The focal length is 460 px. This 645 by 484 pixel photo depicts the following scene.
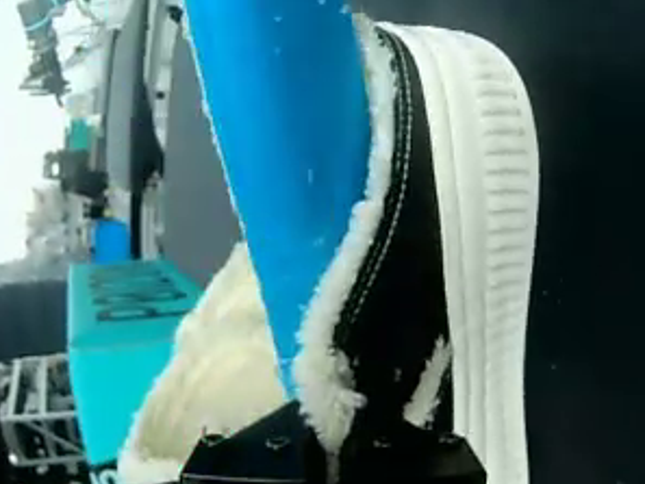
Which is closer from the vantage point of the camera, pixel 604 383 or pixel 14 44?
pixel 604 383

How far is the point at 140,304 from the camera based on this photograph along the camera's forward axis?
426 millimetres

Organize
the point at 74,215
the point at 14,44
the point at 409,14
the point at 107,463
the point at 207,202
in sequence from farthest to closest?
the point at 74,215 > the point at 14,44 > the point at 207,202 > the point at 107,463 > the point at 409,14

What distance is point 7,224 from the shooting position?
4.606 m

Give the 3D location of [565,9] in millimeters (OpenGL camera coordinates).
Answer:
(85, 82, -130)

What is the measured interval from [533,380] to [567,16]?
13.3 cm

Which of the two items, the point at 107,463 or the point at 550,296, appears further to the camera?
the point at 107,463

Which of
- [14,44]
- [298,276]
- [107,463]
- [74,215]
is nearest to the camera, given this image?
[298,276]

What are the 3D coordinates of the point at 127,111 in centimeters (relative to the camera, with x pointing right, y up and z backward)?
(-59.8, 39.5, -127.3)

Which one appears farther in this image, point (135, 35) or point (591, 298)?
point (135, 35)

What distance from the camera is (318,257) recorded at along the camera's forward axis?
4.22 inches

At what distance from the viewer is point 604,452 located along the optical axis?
0.123m

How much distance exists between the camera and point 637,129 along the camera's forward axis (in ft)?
0.374

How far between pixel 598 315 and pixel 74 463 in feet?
14.776

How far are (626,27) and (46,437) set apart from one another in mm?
4404

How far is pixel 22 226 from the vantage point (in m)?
4.715

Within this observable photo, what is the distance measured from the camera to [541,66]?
14.3cm

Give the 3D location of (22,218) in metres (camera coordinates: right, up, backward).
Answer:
(-3.619, 0.275, -4.685)

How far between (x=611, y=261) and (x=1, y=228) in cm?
597.0

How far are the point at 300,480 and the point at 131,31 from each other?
1.643 m

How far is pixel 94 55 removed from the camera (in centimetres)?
441.1

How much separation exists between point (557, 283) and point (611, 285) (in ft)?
0.070

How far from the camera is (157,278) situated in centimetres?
55.1
